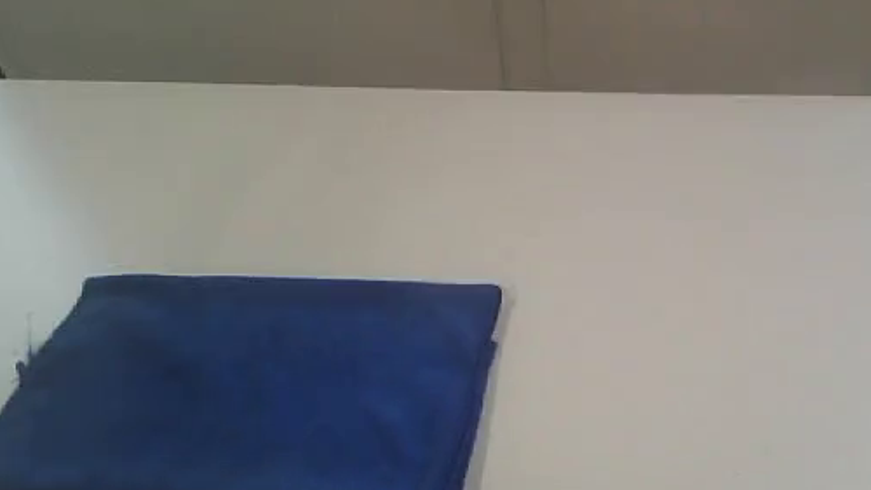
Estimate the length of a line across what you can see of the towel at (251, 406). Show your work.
Real size ~ 30.6 cm
Edges: (9, 398), (486, 414)
Size in the image = sqrt((486 - 9)**2 + (414 - 398)**2) = 477 px
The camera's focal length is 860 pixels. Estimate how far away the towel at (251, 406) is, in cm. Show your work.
Depth = focal length * real size / size in the image = 860 * 30.6 / 477 = 55.2 cm
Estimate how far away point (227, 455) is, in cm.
49.5
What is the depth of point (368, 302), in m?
0.574
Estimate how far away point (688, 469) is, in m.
0.472
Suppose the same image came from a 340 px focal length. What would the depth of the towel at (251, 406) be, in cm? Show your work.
Depth = focal length * real size / size in the image = 340 * 30.6 / 477 = 21.8 cm
